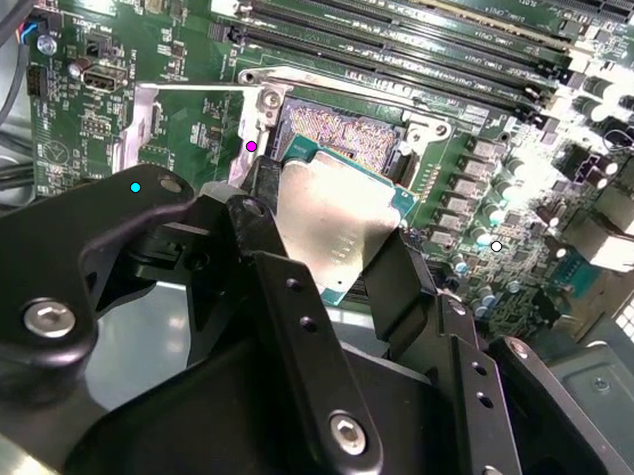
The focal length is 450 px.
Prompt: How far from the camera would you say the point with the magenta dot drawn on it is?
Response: approx. 211 millimeters

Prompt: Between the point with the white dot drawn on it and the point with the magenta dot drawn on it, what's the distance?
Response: approx. 148 millimeters

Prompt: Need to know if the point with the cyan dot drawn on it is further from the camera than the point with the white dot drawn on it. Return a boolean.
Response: false

